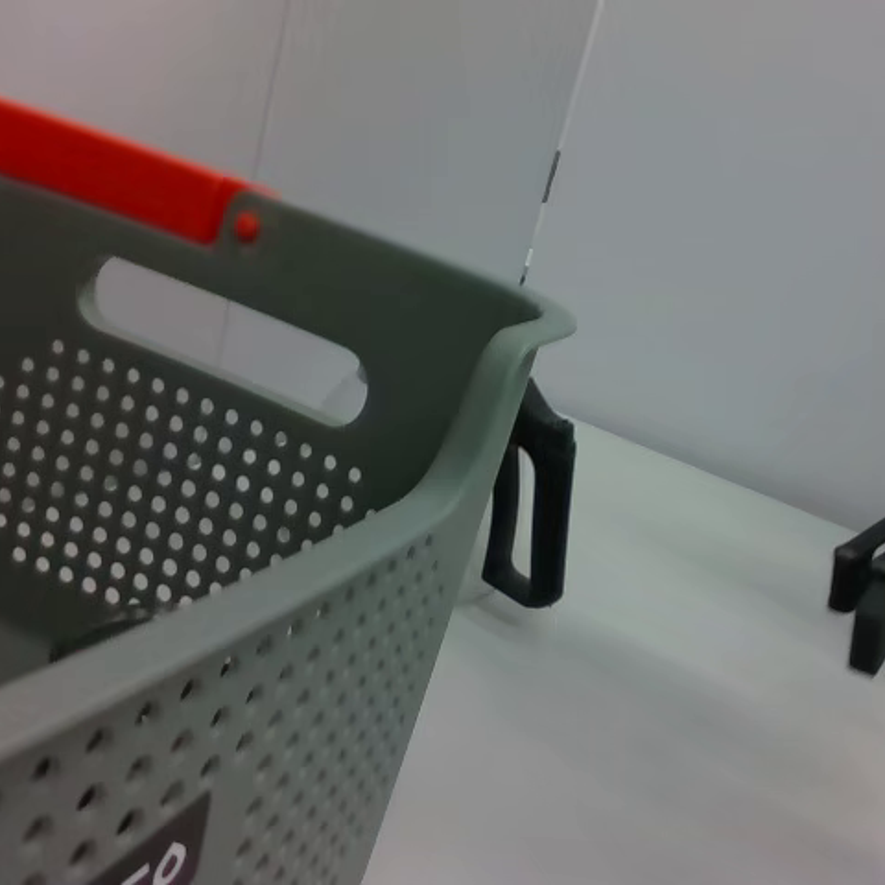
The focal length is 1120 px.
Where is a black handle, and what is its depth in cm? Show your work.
Pixel: (544, 434)
Opposite edges: (520, 602), (543, 397)
Size in the image = √((543 - 520)² + (602 - 397)²) = 206 px
Actual size ≈ 10.0 cm
Depth = focal length · actual size / size in the image = 1120 · 10.0 / 206 = 54.4 cm
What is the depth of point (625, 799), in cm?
44.5
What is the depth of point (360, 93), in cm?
65.0
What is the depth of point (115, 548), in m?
0.395
